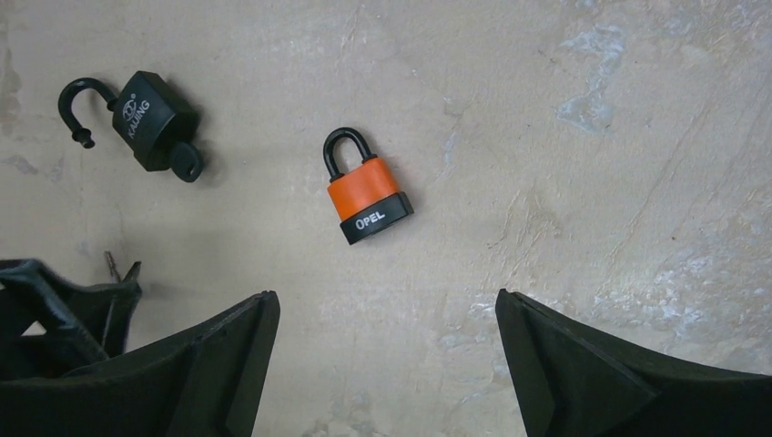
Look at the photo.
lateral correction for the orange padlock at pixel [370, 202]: left
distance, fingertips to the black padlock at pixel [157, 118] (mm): 225
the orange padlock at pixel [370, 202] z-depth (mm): 245
